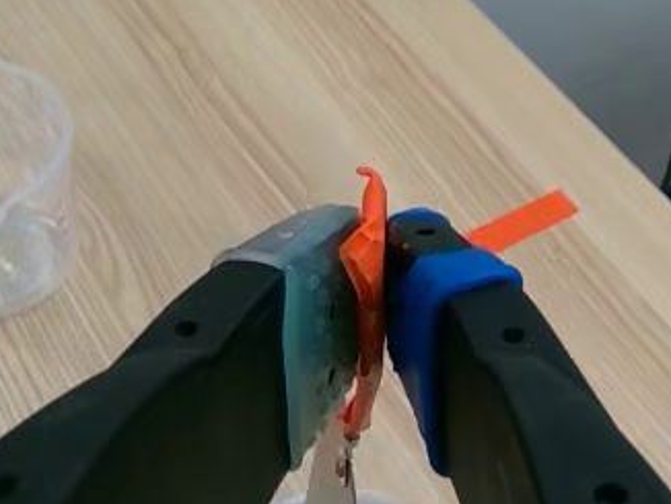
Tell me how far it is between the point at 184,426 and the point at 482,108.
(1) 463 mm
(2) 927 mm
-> 1
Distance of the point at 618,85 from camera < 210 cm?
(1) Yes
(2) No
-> 1
